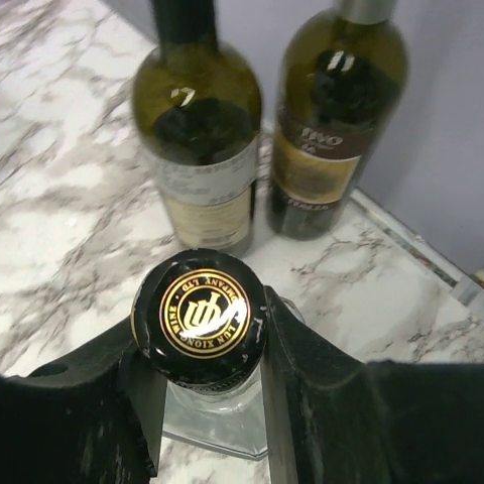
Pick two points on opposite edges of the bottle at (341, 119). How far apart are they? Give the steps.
Actual size ≈ 6.4 cm
Edge pixels: (277, 112), (385, 124)
Size in the image = √((385 − 277)² + (124 − 112)²) = 109 px
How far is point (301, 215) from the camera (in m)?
0.326
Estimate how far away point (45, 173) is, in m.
0.418
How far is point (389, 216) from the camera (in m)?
0.418
